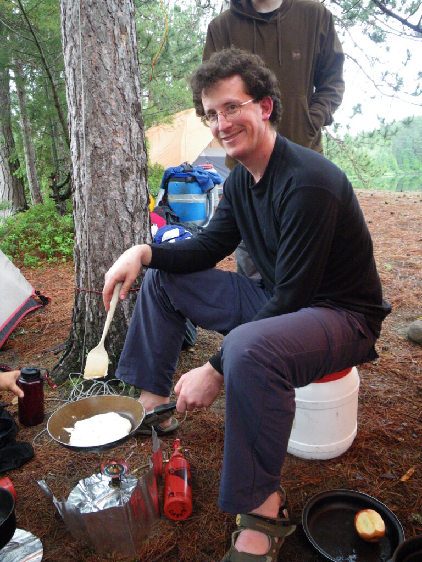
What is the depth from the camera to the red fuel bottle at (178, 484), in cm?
134.5
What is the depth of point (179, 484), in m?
1.307
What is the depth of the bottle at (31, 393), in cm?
164.4
